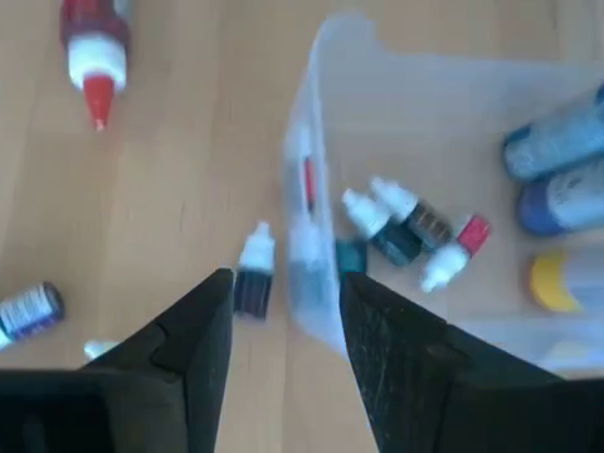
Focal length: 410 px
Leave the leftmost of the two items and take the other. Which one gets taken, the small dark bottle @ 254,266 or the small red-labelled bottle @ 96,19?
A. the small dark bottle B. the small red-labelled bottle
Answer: A
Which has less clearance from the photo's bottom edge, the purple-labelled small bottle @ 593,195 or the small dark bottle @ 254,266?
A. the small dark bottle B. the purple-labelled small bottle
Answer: A
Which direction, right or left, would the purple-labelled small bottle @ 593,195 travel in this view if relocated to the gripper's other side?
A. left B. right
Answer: A
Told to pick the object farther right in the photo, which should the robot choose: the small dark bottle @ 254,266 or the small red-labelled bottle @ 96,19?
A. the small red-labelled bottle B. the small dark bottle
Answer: B
